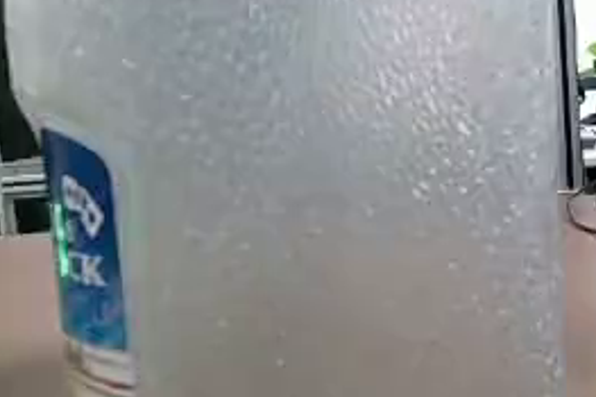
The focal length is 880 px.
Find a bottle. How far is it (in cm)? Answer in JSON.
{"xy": [282, 28], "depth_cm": 10.8}
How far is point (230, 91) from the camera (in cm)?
10.8
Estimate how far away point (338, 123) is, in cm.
11.0
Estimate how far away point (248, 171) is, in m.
0.11
